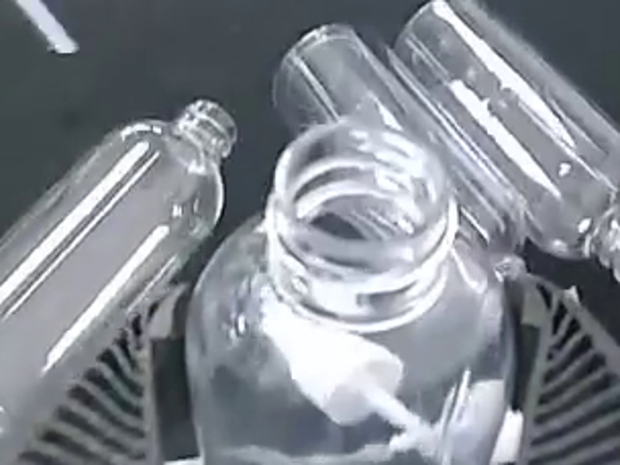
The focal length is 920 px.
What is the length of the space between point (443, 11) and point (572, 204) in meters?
0.073

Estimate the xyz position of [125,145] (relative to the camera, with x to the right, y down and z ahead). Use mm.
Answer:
(-53, -25, 271)

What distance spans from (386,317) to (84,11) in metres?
0.261

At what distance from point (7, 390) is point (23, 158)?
0.095m

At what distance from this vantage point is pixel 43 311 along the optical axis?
24.1 cm

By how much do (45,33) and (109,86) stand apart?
0.127 ft

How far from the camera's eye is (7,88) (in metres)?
0.320

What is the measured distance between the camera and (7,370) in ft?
0.759

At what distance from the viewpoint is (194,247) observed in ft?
0.913

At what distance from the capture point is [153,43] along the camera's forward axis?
329 millimetres

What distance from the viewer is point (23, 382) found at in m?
0.234

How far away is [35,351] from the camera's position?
0.237 metres

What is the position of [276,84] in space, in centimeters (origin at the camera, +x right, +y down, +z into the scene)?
(-1.1, -4.9, 30.4)

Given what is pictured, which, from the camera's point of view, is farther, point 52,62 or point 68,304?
point 52,62

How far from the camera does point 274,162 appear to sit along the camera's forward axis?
293mm

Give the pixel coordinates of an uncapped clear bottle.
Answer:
(351, 427)
